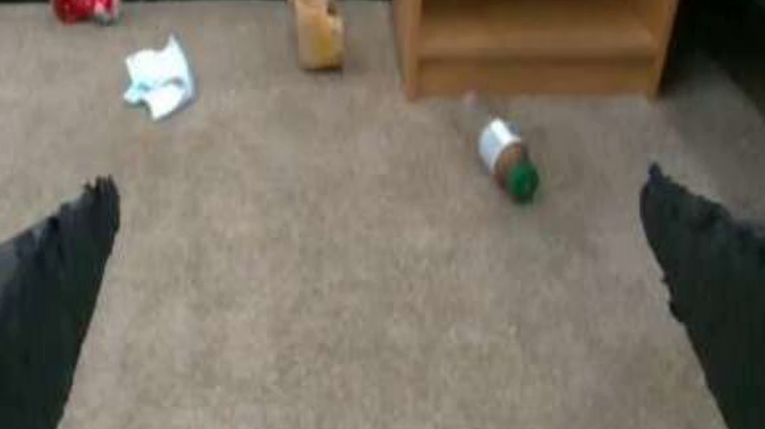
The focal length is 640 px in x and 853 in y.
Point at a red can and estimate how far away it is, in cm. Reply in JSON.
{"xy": [87, 0], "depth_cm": 115.8}
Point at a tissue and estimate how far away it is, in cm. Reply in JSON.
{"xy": [159, 77], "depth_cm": 101.0}
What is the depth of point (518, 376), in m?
0.651
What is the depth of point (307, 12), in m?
1.046
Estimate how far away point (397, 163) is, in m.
0.895
